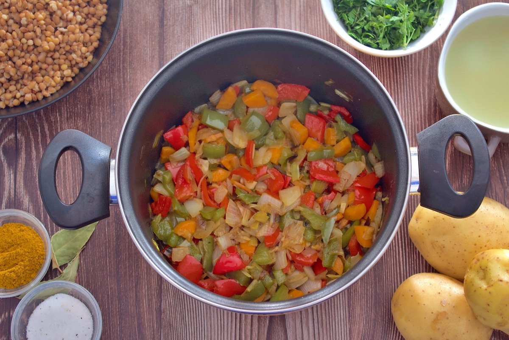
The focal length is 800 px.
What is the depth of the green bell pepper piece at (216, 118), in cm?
76.3
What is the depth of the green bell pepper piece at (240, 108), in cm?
77.0
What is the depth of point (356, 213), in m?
0.74
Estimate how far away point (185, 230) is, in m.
0.75
